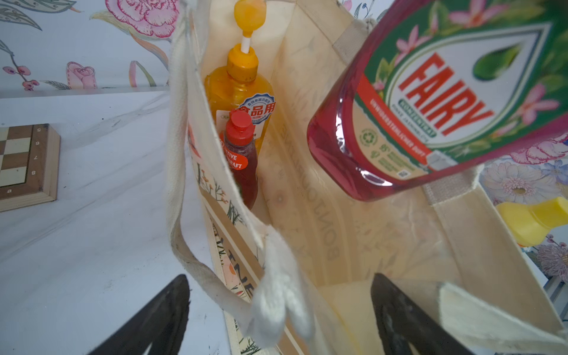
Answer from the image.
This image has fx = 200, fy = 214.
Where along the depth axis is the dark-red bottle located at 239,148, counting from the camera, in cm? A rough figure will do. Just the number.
21
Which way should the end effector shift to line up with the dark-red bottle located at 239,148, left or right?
left
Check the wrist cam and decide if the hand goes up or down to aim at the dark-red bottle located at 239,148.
up
